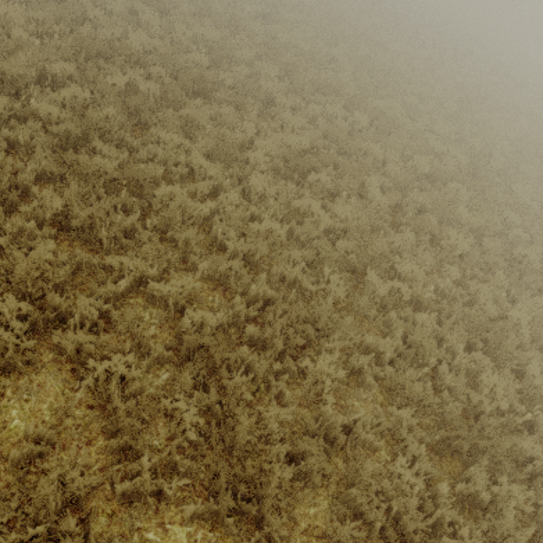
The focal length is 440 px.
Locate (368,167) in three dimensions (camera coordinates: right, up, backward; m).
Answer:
(2.24, 2.40, -9.83)

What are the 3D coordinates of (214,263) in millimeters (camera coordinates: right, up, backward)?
(-770, 139, -6296)

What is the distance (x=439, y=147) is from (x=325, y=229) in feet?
21.9

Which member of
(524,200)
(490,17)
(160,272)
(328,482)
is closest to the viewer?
(328,482)

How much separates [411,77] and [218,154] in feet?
42.0

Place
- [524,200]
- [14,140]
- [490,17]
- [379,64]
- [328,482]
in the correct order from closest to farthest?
[328,482]
[14,140]
[524,200]
[379,64]
[490,17]

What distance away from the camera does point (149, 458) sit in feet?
14.2

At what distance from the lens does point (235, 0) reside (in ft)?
56.0

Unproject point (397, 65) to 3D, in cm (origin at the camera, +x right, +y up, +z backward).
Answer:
(549, 892, -1830)

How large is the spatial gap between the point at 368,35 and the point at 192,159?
57.7 ft

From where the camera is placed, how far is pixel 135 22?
476 inches

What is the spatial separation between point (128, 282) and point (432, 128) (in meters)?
12.2

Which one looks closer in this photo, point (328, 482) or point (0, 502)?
point (0, 502)

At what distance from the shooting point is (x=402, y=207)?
9984 mm

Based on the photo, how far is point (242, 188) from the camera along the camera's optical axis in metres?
8.14

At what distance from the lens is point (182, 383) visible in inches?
187

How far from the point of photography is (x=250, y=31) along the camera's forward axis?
14.3 metres

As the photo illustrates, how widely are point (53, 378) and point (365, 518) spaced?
3.45 meters

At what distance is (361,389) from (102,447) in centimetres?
317

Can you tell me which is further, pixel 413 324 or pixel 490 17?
pixel 490 17

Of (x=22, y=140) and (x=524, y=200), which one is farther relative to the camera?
(x=524, y=200)
